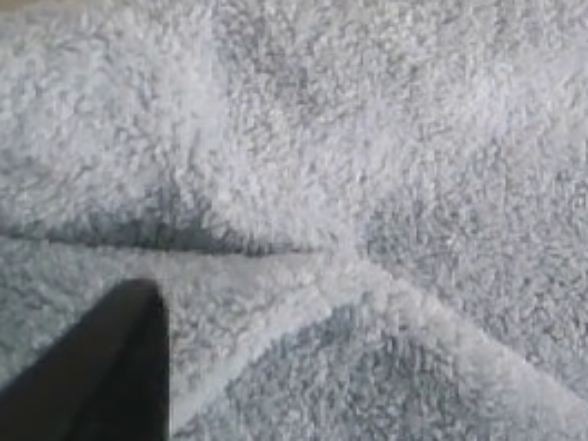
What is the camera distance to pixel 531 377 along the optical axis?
0.287 m

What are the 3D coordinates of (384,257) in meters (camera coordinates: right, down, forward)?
(0.023, 0.009, 0.279)

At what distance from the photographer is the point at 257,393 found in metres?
0.265

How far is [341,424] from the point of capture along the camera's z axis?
274 mm

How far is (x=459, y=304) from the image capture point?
0.286 metres

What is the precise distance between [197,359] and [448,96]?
87mm

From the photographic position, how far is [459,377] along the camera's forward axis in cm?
28.0

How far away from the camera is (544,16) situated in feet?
0.915

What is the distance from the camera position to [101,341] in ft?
0.343

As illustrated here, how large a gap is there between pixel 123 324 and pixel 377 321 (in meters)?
0.163

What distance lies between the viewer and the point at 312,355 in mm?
267

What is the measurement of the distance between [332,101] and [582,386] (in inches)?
4.24

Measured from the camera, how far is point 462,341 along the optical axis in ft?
0.904

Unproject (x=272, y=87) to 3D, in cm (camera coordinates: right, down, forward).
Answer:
(-0.5, -3.0, 24.8)

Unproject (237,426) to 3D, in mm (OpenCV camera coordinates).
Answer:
(-12, 47, 264)
